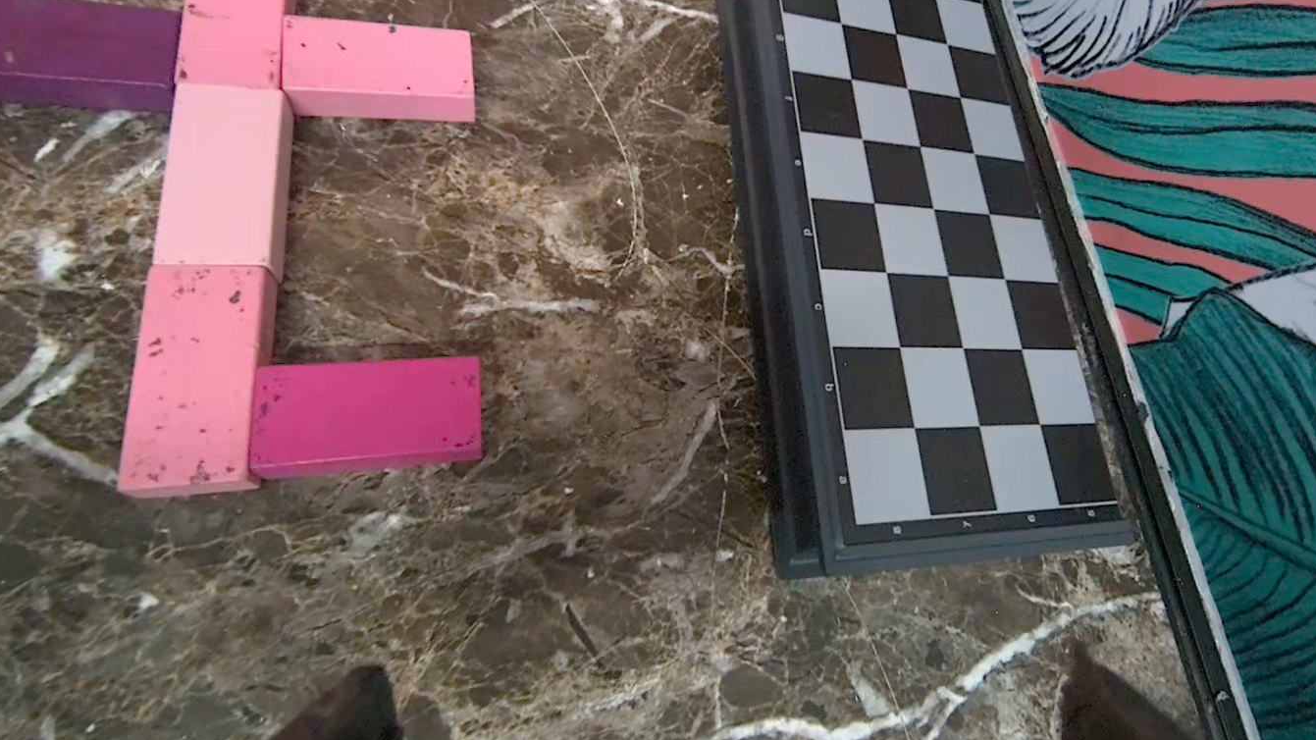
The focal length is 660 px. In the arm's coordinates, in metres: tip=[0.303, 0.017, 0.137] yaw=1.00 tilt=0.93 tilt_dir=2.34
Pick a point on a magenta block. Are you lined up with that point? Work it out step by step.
Magenta block: pixel (375, 415)
Spot straight below the gripper: (605, 670)
Error right in the picture: about -0.076 m
Error up in the picture: about 0.064 m
Picture right, in the arm's axes = (cos(yaw), sin(yaw)) = (cos(1.00), sin(1.00)) = (0.540, 0.841)
Picture up, in the arm's axes = (-sin(yaw), cos(yaw)) = (-0.841, 0.540)
Move = error right * picture right + error up * picture up = -0.076 * (0.540, 0.841) + 0.064 * (-0.841, 0.540) = (-0.095, -0.029) m
Goal = tip + move = (0.303, 0.017) + (-0.095, -0.029) = (0.208, -0.012) m
Distance to move = sqrt((-0.095)^2 + (-0.029)^2) = 0.099 m
Lined up (within 0.02 m)? 0.099 >= 0.02, so no
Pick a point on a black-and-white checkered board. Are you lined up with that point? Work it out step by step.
Black-and-white checkered board: pixel (971, 436)
Spot straight below the gripper: (605, 670)
Error right in the picture: about 0.120 m
Error up in the picture: about 0.071 m
Picture right, in the arm's axes = (cos(yaw), sin(yaw)) = (cos(1.00), sin(1.00)) = (0.540, 0.841)
Picture up, in the arm's axes = (-sin(yaw), cos(yaw)) = (-0.841, 0.540)
Move = error right * picture right + error up * picture up = 0.120 * (0.540, 0.841) + 0.071 * (-0.841, 0.540) = (0.005, 0.139) m
Goal = tip + move = (0.303, 0.017) + (0.005, 0.139) = (0.308, 0.156) m
Distance to move = sqrt(0.005^2 + 0.139^2) = 0.139 m
Lined up (within 0.02 m)? 0.139 >= 0.02, so no
